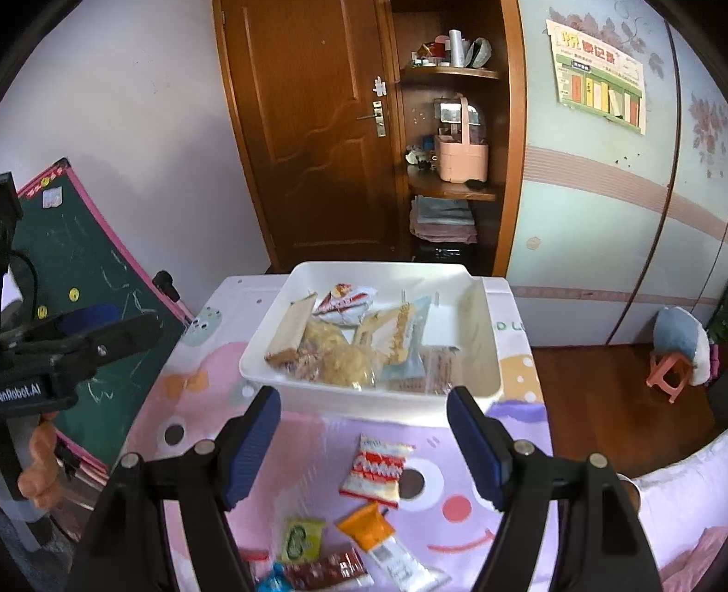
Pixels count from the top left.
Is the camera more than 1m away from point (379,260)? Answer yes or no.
yes
